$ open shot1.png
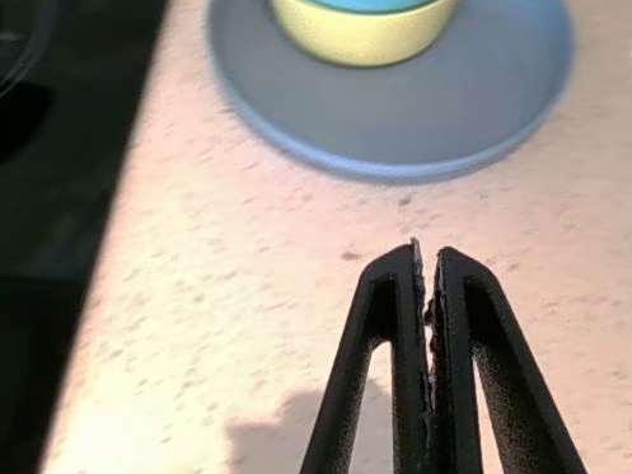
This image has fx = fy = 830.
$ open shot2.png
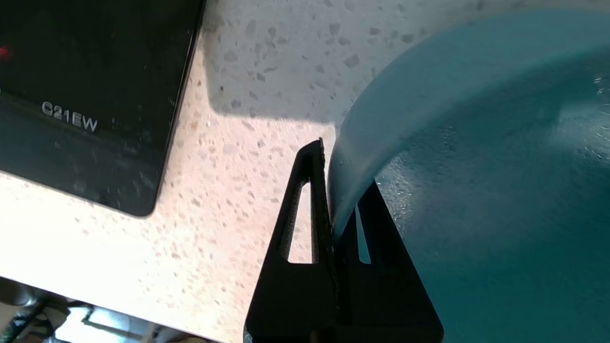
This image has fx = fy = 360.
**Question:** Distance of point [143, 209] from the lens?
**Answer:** 16.1 centimetres.

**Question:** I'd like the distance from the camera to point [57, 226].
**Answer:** 17.3 centimetres.

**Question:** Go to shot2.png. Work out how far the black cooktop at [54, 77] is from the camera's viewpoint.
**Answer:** 12.2 centimetres.

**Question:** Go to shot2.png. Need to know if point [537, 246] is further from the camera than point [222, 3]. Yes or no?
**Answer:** Yes.

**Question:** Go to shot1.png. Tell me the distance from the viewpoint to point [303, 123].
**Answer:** 44.0 centimetres.

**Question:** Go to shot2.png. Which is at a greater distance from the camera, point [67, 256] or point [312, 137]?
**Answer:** Point [67, 256].

